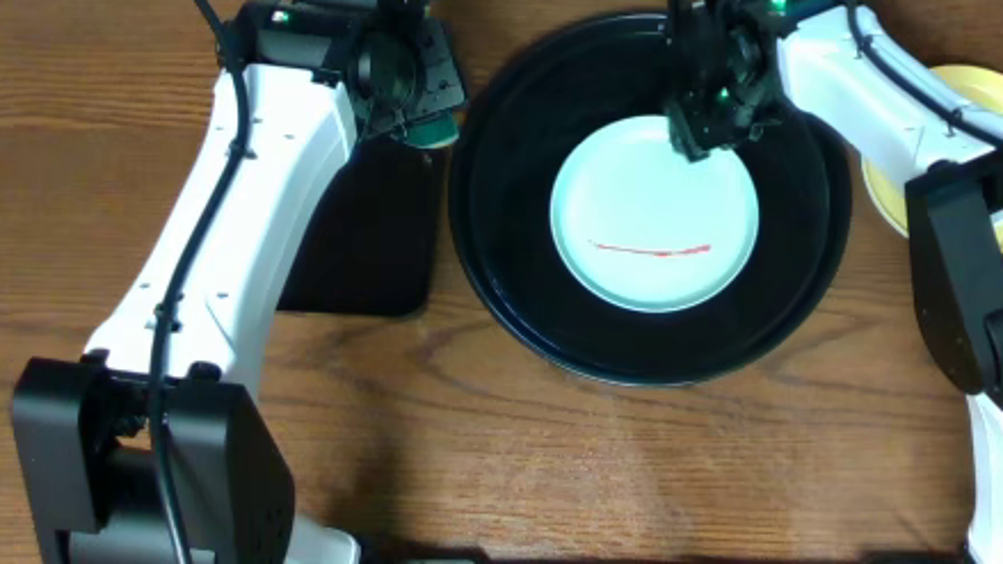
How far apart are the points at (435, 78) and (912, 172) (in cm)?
34.0
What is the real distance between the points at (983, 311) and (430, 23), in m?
0.41
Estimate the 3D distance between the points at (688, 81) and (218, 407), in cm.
53.2
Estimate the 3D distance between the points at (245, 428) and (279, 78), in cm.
18.6
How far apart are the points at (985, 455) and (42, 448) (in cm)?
50.2
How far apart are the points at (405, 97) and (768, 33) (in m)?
0.24
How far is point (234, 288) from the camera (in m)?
0.46
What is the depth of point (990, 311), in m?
0.52
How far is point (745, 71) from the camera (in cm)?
70.9
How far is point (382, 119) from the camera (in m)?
0.74
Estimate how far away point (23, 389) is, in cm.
41.8
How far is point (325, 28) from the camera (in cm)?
55.4
